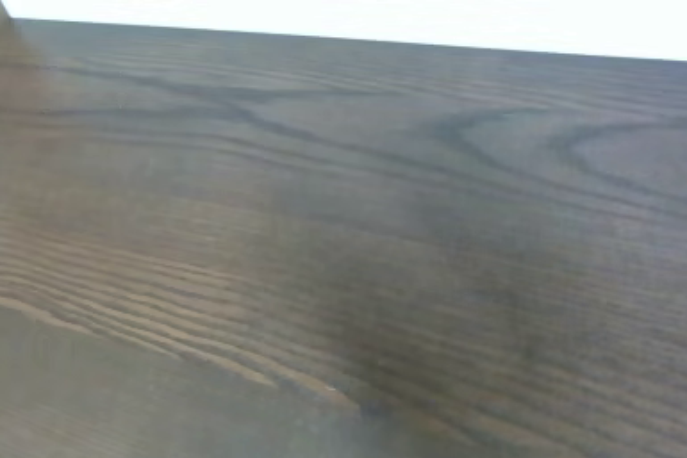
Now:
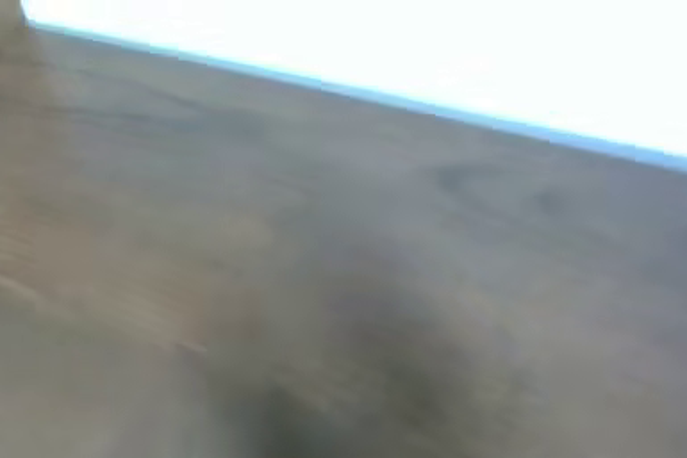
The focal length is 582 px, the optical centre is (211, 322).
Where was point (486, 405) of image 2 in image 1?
[497, 382]
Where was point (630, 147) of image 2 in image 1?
[661, 63]
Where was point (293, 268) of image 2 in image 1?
[291, 254]
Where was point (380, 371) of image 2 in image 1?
[386, 356]
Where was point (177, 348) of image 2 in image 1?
[182, 353]
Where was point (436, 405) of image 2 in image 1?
[445, 387]
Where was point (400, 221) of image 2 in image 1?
[401, 189]
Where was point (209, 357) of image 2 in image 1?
[214, 359]
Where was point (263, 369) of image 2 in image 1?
[267, 366]
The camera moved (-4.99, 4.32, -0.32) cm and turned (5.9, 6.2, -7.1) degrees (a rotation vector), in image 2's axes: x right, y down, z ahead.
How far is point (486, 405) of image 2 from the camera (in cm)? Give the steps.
Match in image 1: (497, 382)
Lens distortion: small
With the camera's turn undone = (497, 382) rotated by (-5.9, -6.2, 7.1) degrees = (414, 470)
Shift in x = 414 − 486 = -72 px
Pixels from centre = 414 − 211 = 203 px
Depth = (focal length × move right − pixels from centre × move ahead) / shift = (582 × (-4.99) − 203 × (-0.32)) / (-72) = (-2904.18 − (-64.96)) / (-72) = -2839.22 / (-72) = 39.4 cm
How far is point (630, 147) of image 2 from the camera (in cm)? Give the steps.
Match in image 1: (661, 63)
Lens distortion: small
With the camera's turn undone = (661, 63) rotated by (-5.9, -6.2, 7.1) degrees = (577, 195)
Shift in x = 577 − 630 = -53 px
Pixels from centre = 577 − 211 = 366 px
Depth = (focal length × move right − pixels from centre × move ahead) / shift = (582 × (-4.99) − 366 × (-0.32)) / (-53) = (-2904.18 − (-117.12)) / (-53) = -2787.06 / (-53) = 52.6 cm
